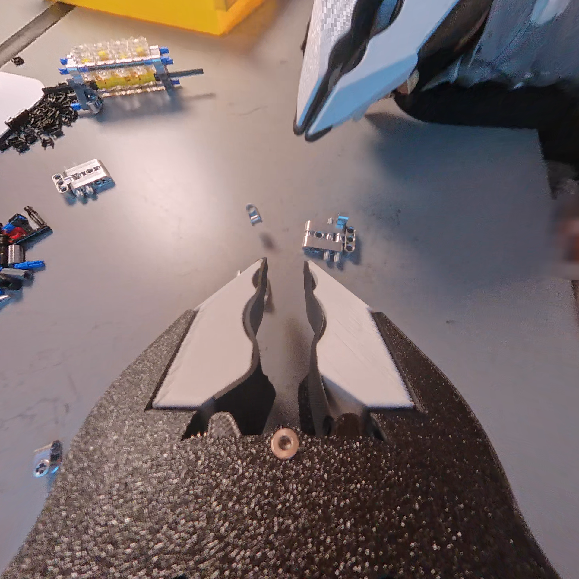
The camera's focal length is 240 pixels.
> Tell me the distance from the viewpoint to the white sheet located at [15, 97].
about 245 mm
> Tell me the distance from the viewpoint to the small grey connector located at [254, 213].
about 203 mm
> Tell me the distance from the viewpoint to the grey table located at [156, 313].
about 169 mm
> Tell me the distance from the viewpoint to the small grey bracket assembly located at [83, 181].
about 201 mm
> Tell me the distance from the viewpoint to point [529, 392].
about 154 mm
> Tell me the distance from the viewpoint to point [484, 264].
about 190 mm
